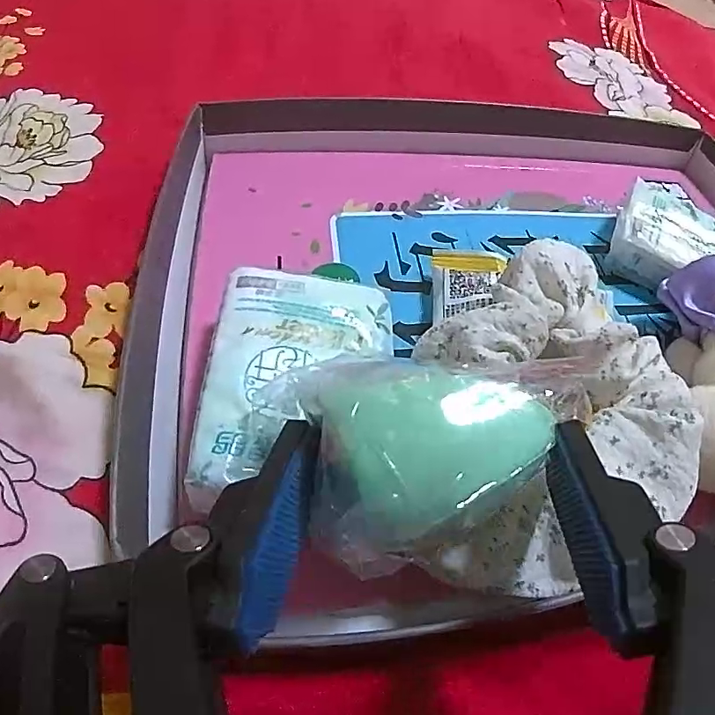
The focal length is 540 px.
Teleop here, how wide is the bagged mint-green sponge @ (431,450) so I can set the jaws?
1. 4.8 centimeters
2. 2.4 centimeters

1

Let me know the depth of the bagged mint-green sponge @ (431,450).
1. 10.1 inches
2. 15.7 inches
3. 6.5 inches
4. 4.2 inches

4

